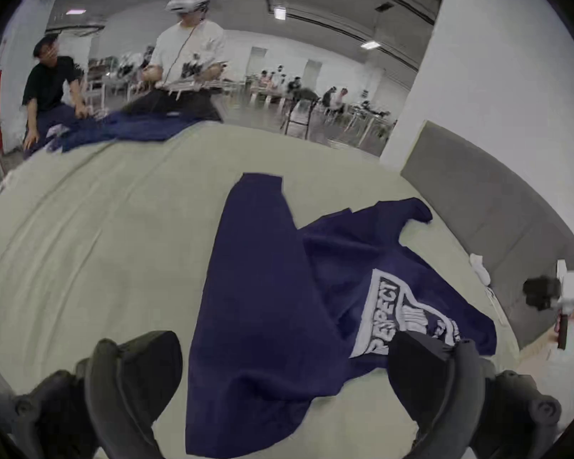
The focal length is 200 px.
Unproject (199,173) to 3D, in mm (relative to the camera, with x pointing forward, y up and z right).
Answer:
(461, 140, -214)

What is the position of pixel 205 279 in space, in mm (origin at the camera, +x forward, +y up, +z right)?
(262, -68, -114)

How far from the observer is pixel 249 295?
236mm

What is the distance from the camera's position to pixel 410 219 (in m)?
0.61

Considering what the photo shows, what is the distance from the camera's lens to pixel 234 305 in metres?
0.22

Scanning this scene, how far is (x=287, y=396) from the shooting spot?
0.527 ft

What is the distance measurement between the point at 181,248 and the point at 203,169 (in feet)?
0.90

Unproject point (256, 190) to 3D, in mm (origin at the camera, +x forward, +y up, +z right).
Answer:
(438, 85, -67)

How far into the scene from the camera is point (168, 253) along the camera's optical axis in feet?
0.90

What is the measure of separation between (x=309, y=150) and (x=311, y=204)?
1.531 feet

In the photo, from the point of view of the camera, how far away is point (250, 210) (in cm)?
37.9

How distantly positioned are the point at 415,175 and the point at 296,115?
235.2 cm

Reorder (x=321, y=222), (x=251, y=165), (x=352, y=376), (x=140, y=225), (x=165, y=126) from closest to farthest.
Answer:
(x=352, y=376) < (x=140, y=225) < (x=321, y=222) < (x=251, y=165) < (x=165, y=126)

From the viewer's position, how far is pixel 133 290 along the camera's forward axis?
0.694 feet

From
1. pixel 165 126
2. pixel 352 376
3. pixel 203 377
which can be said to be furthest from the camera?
pixel 165 126

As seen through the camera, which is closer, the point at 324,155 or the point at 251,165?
the point at 251,165

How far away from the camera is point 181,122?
2.555ft

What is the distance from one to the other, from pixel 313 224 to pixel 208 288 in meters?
0.24

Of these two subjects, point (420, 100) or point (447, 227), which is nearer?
point (447, 227)

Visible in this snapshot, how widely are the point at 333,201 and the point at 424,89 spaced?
1.32 metres

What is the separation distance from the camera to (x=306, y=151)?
31.84 inches

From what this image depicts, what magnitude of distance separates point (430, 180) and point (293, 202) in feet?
2.71

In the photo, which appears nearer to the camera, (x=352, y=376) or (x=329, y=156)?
(x=352, y=376)
